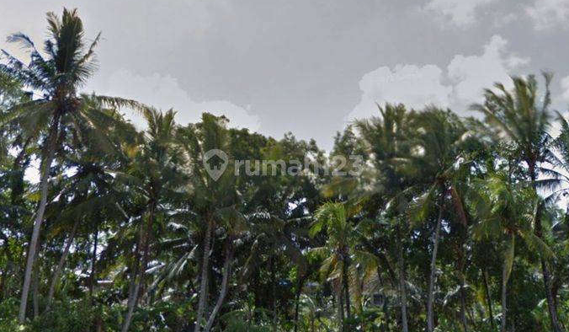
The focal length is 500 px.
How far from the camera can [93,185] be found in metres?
19.6

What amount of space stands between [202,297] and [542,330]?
47.5ft

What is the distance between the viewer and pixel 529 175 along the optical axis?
62.7 feet

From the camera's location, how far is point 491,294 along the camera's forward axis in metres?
22.7

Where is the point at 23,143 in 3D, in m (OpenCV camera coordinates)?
(-10.10, -0.86, 19.46)

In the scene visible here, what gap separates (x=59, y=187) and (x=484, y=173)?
16.7m

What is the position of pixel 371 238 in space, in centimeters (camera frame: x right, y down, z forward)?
(355, 297, 2050)

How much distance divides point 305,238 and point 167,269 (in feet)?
19.8

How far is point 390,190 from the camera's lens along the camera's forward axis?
18.9m

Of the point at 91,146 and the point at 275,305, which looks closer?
the point at 91,146

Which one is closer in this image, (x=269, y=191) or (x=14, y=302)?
(x=14, y=302)

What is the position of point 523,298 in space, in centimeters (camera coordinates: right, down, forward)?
(988, 547, 2079)

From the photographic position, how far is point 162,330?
17995 millimetres

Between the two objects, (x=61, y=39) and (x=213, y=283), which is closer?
(x=61, y=39)

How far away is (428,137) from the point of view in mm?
18110

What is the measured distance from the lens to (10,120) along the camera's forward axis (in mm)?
16109

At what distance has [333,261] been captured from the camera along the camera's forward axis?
58.2 feet

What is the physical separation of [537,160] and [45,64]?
58.2ft

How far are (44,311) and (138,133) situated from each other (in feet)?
23.1

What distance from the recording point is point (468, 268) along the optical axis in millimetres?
20892

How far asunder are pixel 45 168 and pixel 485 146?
16415 mm
